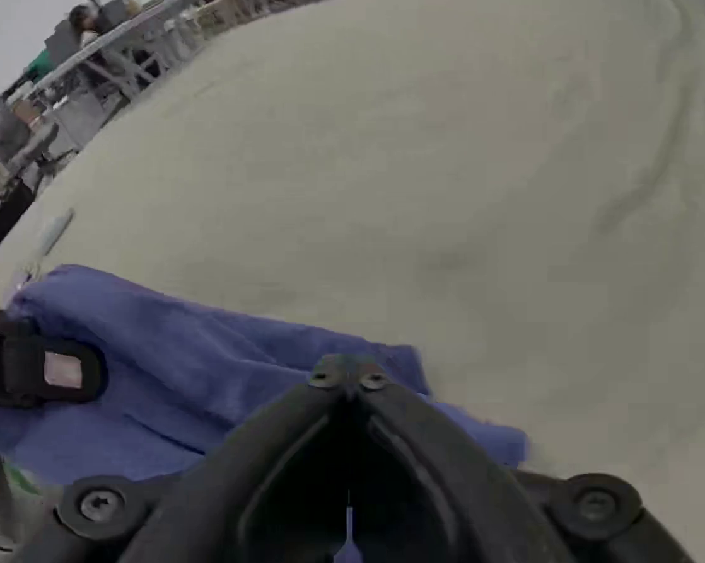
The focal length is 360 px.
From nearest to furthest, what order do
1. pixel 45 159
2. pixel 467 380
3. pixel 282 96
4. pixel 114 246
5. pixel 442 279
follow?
pixel 467 380
pixel 442 279
pixel 114 246
pixel 282 96
pixel 45 159

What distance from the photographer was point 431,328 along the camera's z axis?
9.97 inches

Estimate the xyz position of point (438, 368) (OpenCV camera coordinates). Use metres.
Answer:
(0.057, 0.060, 0.235)

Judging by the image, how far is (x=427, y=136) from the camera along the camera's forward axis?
37.4cm

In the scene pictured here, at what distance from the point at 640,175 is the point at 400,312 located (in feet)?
0.847

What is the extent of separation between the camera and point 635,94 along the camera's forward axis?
30.7cm

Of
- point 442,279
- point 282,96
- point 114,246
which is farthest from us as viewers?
point 282,96

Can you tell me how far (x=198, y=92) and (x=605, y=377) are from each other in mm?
911

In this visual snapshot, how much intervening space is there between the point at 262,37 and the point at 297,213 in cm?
86.5

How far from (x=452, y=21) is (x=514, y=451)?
2.379 feet

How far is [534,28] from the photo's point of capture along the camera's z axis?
464mm

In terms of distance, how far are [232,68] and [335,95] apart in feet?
1.508

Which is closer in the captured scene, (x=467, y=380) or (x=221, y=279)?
(x=467, y=380)

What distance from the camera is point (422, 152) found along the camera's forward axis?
35.9 centimetres

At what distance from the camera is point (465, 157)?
1.105 ft

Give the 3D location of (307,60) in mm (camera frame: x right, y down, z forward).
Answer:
(-94, -449, 632)

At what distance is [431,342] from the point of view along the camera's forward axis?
247 mm

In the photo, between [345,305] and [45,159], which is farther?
[45,159]

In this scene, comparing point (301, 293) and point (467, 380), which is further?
point (301, 293)

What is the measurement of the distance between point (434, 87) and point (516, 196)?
9.29 inches

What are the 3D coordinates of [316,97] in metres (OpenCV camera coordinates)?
(-0.057, -0.288, 0.509)

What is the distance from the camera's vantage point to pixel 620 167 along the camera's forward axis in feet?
0.877

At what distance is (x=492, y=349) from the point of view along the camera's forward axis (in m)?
0.230
